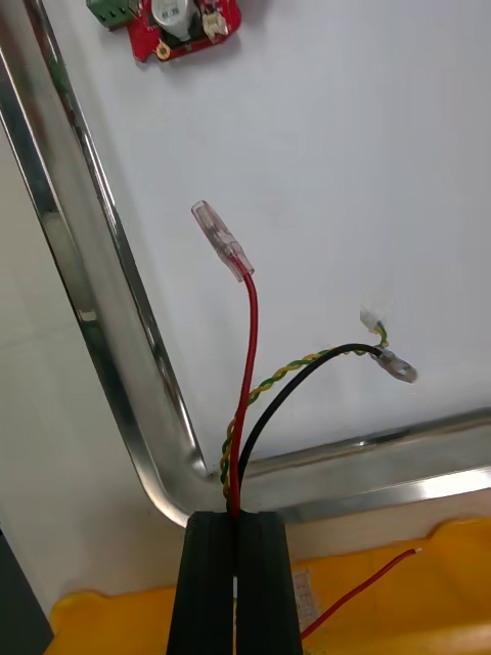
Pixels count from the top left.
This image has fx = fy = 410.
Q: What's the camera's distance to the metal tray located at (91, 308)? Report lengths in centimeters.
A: 18.4 cm
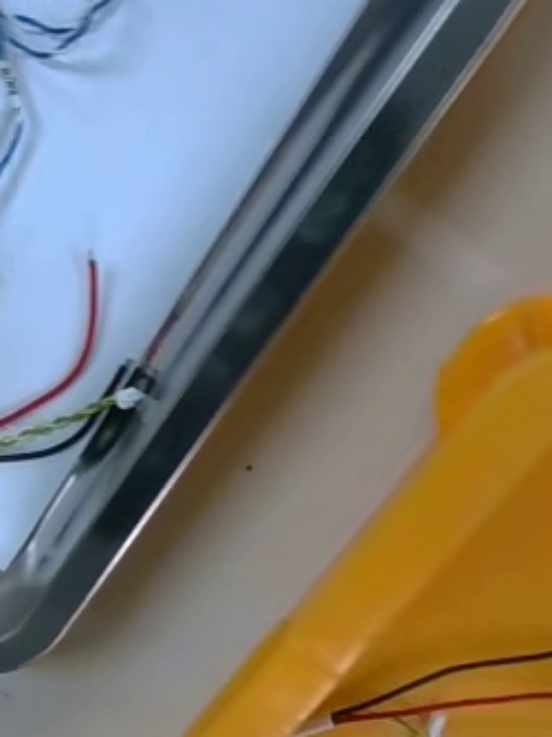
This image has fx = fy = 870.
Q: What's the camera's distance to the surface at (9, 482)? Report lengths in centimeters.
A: 24.4 cm
